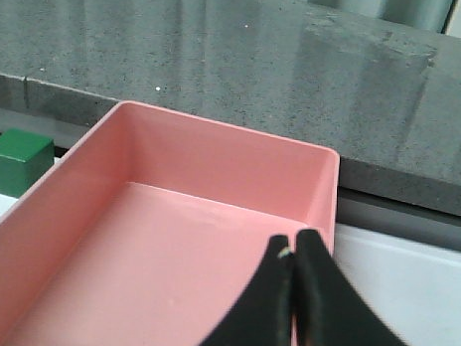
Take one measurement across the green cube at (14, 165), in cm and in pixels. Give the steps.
Physical span: about 6.8 cm
Edges: (7, 195), (23, 131)
Span in pixels = sqrt((23 - 7)^2 + (195 - 131)^2) = 66 px
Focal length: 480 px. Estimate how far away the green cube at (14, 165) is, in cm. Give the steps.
Distance = focal length * physical span / span in pixels = 480 * 6.8 / 66 = 49.5 cm
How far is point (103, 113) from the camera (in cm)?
54.5
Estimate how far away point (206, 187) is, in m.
0.555
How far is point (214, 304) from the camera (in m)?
0.438
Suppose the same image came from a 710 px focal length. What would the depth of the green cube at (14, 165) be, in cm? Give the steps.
Distance = focal length * physical span / span in pixels = 710 * 6.8 / 66 = 73.2 cm
